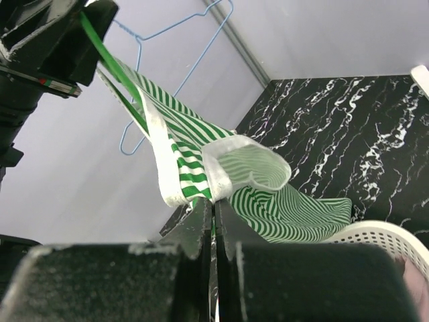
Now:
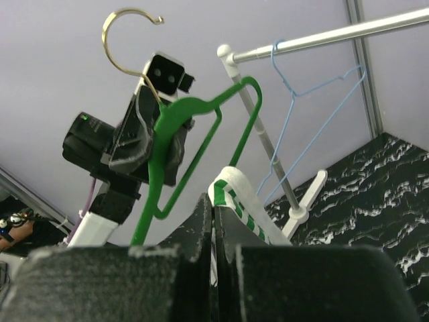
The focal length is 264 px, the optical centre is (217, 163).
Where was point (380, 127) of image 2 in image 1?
[266, 77]
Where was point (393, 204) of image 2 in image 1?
[295, 129]
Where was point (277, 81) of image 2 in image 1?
[150, 57]
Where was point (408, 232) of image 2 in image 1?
[312, 143]
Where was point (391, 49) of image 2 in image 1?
out of view
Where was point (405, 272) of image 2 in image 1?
[320, 175]
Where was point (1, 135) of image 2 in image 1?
out of view
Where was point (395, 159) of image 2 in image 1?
[285, 95]
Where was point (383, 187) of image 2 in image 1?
[283, 120]
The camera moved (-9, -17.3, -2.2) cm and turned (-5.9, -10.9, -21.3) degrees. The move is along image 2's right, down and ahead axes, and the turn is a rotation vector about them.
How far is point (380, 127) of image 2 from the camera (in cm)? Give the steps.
In image 1: (266, 77)
Lens distortion: small
With the camera's turn undone = (266, 77) rotated by (5.9, 10.9, 21.3) degrees = (360, 76)
Disparity in y = 76 - 127 = -51 px
Pixels from centre = 76 - 163 = -87 px
Depth = (focal length * move down - pixels from centre * move ahead) / disparity = (264 * (-17.3) - (-87) * (-2.2)) / (-51) = (-4567.2 - 191.4) / (-51) = -4758.6 / (-51) = 93.3 cm
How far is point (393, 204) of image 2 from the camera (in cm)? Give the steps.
In image 1: (295, 129)
Lens distortion: small
With the camera's turn undone = (295, 129) rotated by (5.9, 10.9, 21.3) degrees = (367, 141)
Disparity in y = 141 - 204 = -63 px
Pixels from centre = 141 - 163 = -22 px
Depth = (focal length * move down - pixels from centre * move ahead) / disparity = (264 * (-17.3) - (-22) * (-2.2)) / (-63) = (-4567.2 - 48.4) / (-63) = -4615.6 / (-63) = 73.3 cm
